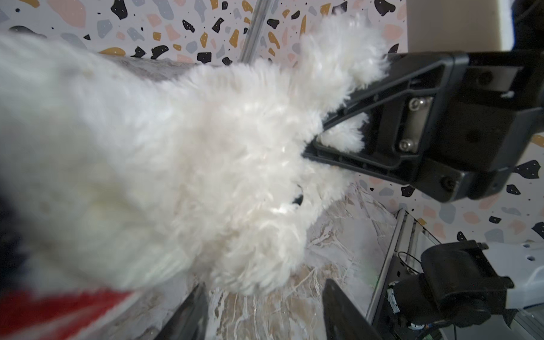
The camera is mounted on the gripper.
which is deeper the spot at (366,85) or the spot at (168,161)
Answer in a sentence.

The spot at (366,85) is further away.

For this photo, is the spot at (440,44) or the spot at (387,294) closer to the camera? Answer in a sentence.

That would be the spot at (440,44).

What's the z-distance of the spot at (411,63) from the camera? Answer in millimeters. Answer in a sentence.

I'd say 107mm.

